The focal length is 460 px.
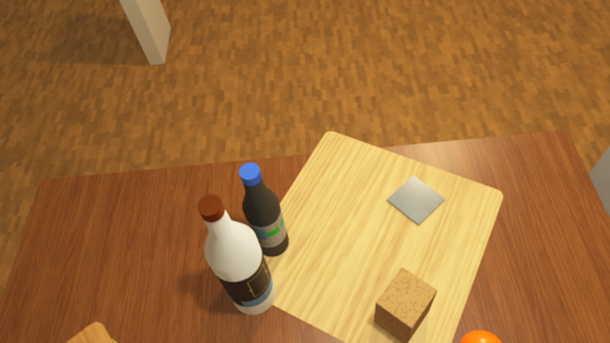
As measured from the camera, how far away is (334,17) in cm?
226.5

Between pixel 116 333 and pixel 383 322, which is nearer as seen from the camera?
pixel 383 322

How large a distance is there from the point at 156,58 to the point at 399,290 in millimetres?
1822

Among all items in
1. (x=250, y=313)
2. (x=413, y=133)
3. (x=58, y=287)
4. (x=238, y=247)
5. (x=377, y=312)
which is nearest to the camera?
(x=238, y=247)

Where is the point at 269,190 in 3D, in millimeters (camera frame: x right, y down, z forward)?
(-55, 30, 725)

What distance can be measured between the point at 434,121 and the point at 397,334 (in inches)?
49.84

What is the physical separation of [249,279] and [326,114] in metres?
1.31

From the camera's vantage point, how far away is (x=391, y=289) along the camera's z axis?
687 mm

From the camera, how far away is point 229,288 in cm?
68.8

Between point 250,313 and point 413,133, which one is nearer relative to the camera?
point 250,313

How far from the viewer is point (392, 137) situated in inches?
71.37

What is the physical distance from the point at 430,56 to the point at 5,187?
1.85 meters

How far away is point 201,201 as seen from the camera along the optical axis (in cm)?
56.1

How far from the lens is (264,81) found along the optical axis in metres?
2.06

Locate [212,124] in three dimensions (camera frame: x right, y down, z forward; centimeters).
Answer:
(-38.9, -19.8, 194.0)

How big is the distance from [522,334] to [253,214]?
18.16 inches

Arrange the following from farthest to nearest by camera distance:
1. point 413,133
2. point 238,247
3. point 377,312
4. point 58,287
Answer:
point 413,133 > point 58,287 > point 377,312 > point 238,247

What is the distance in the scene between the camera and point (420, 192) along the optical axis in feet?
2.89

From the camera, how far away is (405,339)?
0.71 meters

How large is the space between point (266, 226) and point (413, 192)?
0.31 m

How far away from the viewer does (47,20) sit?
2.47 meters

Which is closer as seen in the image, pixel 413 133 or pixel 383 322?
pixel 383 322

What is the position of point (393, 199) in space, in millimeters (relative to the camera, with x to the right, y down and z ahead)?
(169, 52, 879)
